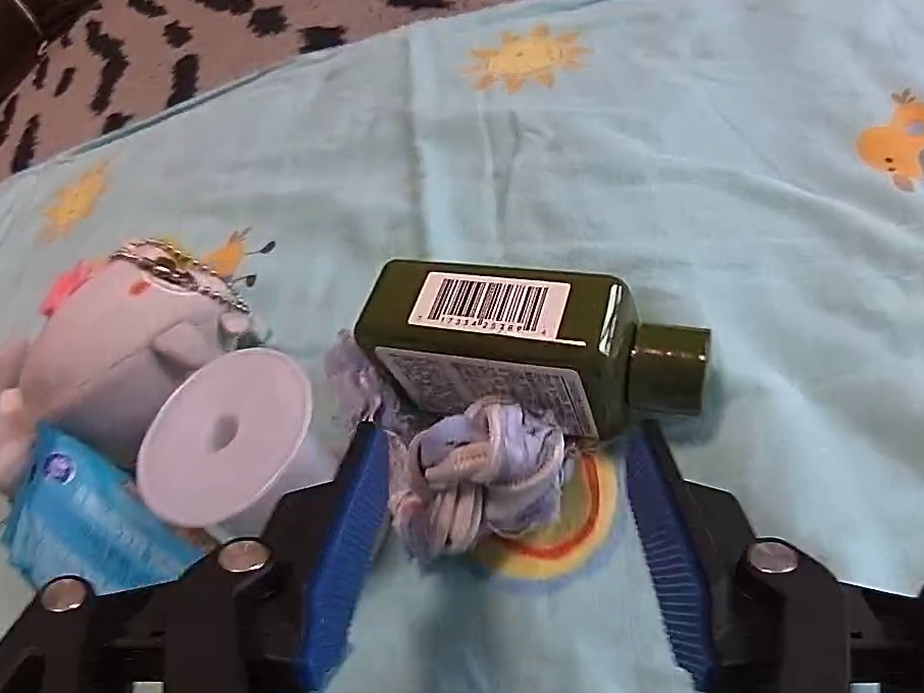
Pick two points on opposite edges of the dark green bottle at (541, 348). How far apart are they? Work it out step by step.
Real span ≈ 8.0 cm
Endpoints: (357, 321), (706, 373)
Span in pixels = √((706 − 357)² + (373 − 321)²) = 353 px
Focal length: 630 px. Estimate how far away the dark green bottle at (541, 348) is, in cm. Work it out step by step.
Depth = focal length × real span ÷ span in pixels = 630 × 8.0 ÷ 353 = 14.3 cm
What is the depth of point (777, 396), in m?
0.14
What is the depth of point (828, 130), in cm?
20.7
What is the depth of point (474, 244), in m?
0.21
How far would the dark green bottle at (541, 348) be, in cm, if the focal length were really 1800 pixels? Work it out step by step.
Depth = focal length × real span ÷ span in pixels = 1800 × 8.0 ÷ 353 = 40.8 cm
